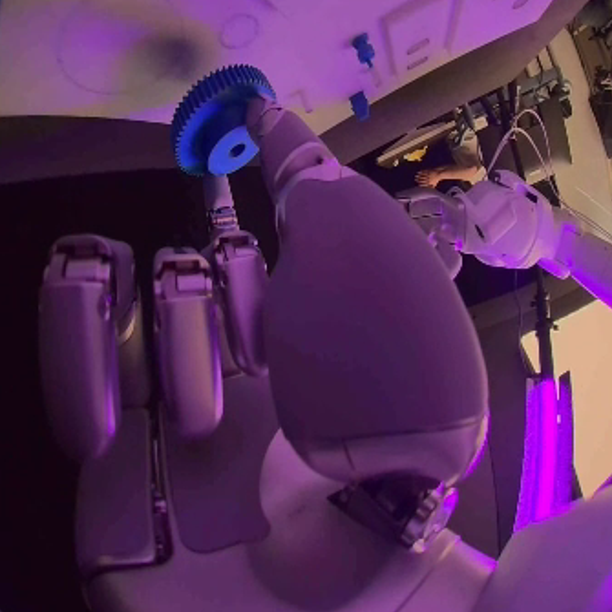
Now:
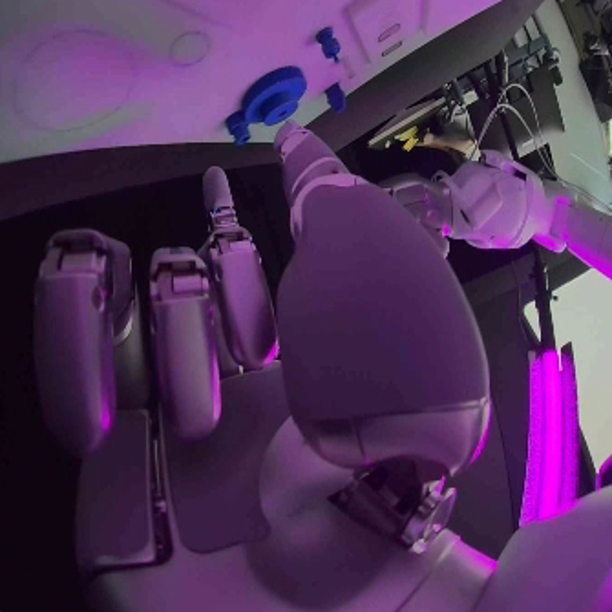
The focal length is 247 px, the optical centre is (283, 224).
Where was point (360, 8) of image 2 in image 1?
[397, 19]
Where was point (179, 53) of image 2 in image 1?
[229, 34]
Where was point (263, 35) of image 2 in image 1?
[307, 31]
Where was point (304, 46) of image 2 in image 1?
[340, 49]
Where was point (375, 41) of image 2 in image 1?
[404, 53]
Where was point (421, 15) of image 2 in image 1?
[448, 34]
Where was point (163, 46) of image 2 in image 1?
[215, 23]
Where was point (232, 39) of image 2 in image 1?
[279, 29]
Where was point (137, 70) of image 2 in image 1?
[186, 43]
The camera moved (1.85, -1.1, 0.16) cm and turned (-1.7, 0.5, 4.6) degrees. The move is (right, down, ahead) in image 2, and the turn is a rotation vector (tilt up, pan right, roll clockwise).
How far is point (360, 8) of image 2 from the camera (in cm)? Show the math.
Same point in image 1: (397, 19)
Lens distortion: too large to triangulate
Depth: about 14.1 cm
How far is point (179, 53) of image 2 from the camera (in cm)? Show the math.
Same point in image 1: (229, 34)
Lens distortion: too large to triangulate
Depth: about 11.7 cm
